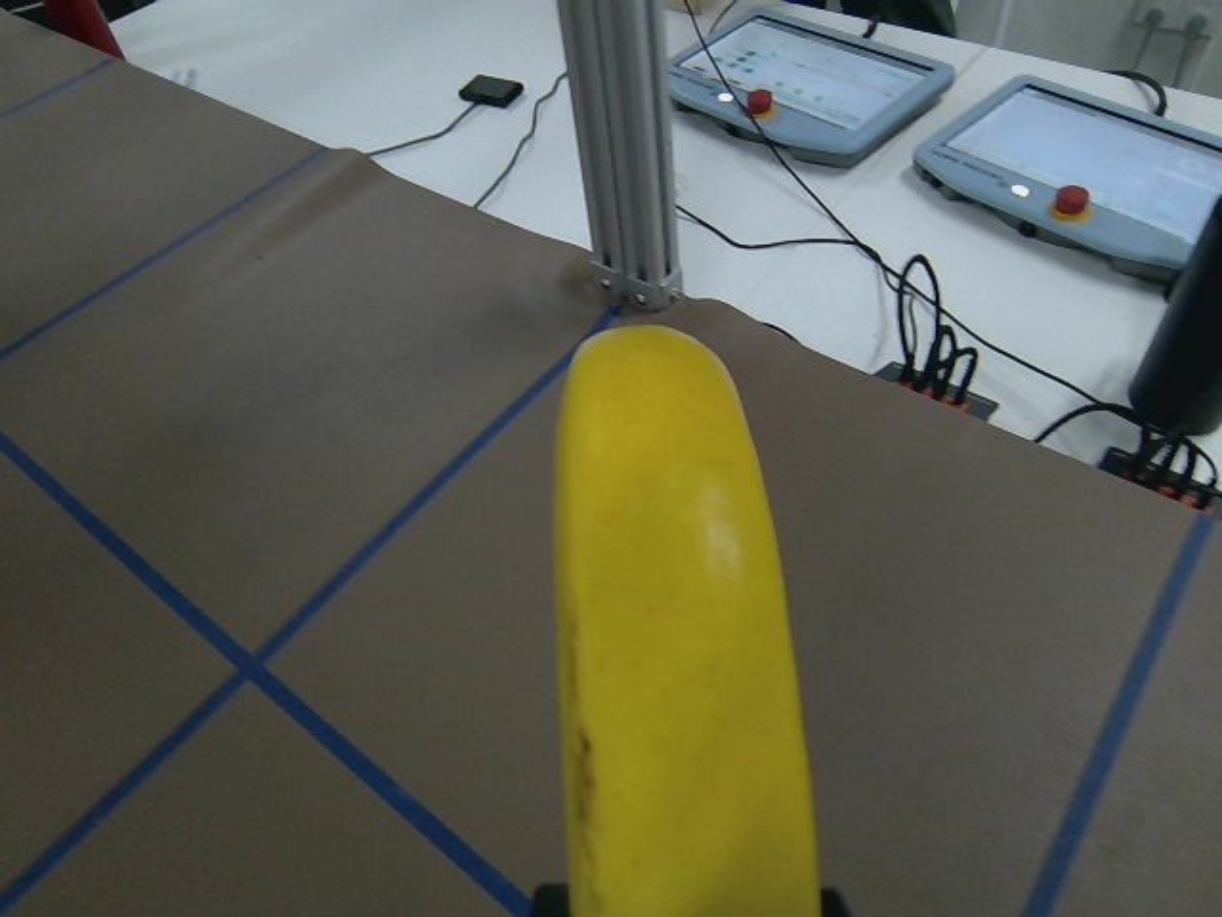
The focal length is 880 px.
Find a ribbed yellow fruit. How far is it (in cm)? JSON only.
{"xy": [690, 807], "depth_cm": 12.4}
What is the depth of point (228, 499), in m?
0.59
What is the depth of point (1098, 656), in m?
0.46
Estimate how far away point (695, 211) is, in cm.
96.9
